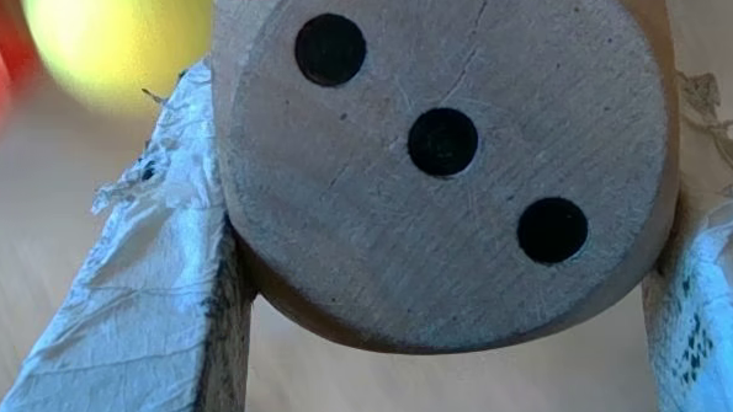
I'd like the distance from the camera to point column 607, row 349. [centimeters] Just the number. 39.9
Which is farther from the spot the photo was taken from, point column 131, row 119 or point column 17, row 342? point column 17, row 342
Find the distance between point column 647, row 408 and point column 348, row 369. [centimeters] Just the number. 15.7
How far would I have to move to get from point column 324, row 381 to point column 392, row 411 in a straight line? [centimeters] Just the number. 4.0
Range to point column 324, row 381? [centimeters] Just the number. 40.6
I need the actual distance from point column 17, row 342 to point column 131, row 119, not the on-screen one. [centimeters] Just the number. 13.8
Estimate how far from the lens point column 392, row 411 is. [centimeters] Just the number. 41.7
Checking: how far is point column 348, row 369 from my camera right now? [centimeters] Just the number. 40.3
